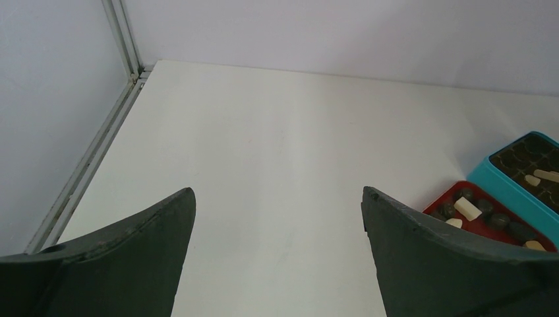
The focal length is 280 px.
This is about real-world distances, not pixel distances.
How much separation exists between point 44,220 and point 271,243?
363mm

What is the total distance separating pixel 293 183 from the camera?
1.558 feet

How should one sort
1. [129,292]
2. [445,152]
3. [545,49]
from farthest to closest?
[545,49] > [445,152] > [129,292]

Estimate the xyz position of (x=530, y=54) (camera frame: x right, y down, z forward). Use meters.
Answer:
(0.588, -0.249, 0.660)

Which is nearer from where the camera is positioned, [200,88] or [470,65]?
[200,88]

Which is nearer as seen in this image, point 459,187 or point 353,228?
point 353,228

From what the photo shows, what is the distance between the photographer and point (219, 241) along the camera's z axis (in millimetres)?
398

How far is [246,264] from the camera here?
1.249ft

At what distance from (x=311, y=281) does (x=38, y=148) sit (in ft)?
1.47

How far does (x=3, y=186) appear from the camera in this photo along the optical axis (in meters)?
0.37

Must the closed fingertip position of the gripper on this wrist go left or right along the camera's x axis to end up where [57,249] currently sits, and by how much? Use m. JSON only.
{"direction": "left", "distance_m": 0.056}

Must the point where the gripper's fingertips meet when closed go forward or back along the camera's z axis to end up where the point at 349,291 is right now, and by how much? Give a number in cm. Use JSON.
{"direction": "forward", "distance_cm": 22.0}

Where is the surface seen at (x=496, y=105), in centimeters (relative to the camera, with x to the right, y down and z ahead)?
(52.8, -13.5, 68.8)

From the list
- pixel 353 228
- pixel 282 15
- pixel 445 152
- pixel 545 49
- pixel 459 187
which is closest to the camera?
pixel 353 228

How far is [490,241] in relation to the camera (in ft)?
0.26

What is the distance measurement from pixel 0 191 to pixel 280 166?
0.39m

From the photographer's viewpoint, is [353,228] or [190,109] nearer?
[353,228]

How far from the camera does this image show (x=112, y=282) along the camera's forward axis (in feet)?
0.25

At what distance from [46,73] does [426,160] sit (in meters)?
0.66

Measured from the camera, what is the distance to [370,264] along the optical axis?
1.300ft

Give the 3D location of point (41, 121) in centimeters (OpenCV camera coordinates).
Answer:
(-36.5, -6.0, 42.8)

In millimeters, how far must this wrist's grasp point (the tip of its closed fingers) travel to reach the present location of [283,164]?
351

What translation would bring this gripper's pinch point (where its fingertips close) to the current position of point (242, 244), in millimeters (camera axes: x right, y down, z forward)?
(-52, 100, 250)

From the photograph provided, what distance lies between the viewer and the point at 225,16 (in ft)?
1.98

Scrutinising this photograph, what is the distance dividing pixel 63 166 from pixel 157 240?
0.50 m

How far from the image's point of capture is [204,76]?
652 mm

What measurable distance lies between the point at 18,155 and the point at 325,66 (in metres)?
0.60
